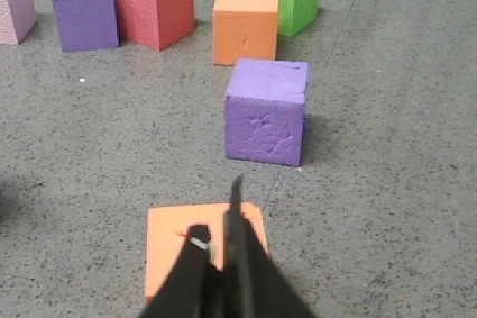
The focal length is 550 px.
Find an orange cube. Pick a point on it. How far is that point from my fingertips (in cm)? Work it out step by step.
Where the fingertips would meet: at (225, 264), depth ≈ 11.7 cm
Orange cube: at (245, 14), depth ≈ 52.4 cm
Ahead = object depth - fingertip depth = 52.4 - 11.7 = 40.7 cm
Right of the fingertips ≈ 3.0 cm
Down from the fingertips ≈ -12.6 cm
Total distance = √(ahead² + right² + down²) = √(40.7² + 3.0² + (-12.6)²) = 42.7 cm
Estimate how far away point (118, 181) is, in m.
0.42
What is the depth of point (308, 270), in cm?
34.7
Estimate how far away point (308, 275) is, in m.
0.34
